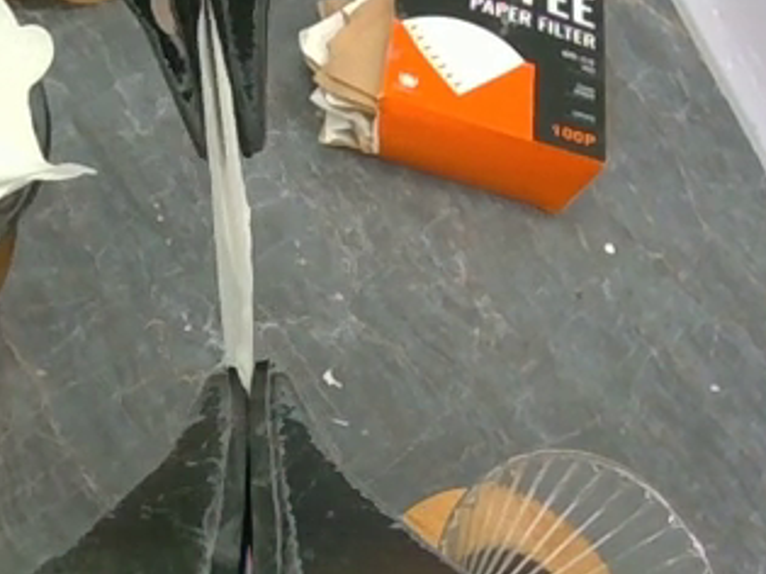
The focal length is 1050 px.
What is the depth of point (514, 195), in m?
0.602
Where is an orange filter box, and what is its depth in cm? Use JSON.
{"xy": [492, 108], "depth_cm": 56.1}
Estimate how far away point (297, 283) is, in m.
0.544
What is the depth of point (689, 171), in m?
0.663
